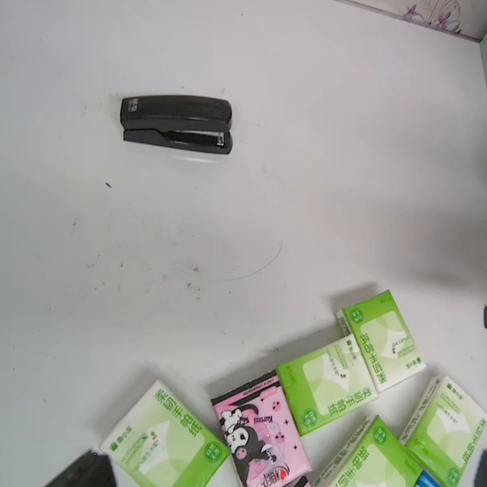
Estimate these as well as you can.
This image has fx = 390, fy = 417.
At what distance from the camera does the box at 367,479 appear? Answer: 29.1cm.
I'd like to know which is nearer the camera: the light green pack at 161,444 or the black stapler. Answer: Should be the light green pack.
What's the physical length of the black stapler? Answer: around 10.0cm
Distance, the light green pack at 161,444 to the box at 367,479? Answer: ~15.4cm
